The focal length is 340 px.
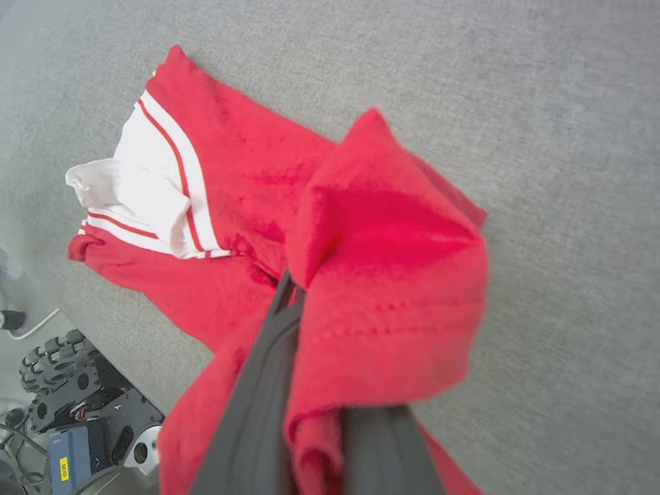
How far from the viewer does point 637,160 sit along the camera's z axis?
0.16m

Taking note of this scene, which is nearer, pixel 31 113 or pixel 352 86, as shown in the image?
pixel 352 86

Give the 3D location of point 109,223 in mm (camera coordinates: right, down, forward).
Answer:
(-169, -18, 245)

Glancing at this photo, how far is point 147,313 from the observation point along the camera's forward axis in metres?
0.24

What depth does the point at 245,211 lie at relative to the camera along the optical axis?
0.672ft

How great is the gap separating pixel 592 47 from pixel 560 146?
6.1 centimetres

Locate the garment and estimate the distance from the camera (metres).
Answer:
(232,186), 0.214 metres

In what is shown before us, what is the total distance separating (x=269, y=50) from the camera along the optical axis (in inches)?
9.44

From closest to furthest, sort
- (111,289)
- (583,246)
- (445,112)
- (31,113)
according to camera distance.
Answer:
(583,246), (445,112), (111,289), (31,113)

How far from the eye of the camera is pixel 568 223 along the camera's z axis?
164 millimetres

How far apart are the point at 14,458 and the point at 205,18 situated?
3.192ft

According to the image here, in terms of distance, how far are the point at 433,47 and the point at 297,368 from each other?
0.692ft

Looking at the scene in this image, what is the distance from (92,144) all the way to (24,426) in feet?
2.57

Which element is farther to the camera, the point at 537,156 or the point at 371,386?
the point at 537,156

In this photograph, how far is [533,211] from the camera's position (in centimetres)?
16.9

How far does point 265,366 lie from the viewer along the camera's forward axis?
0.07m

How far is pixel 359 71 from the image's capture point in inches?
8.39

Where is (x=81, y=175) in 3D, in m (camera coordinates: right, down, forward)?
(-0.179, -0.052, 0.228)
